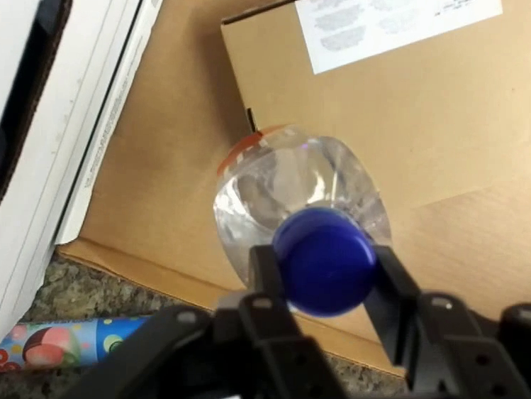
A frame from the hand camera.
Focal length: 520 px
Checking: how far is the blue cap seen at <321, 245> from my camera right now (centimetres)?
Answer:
14.6 centimetres
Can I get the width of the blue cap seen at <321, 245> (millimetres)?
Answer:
27 millimetres
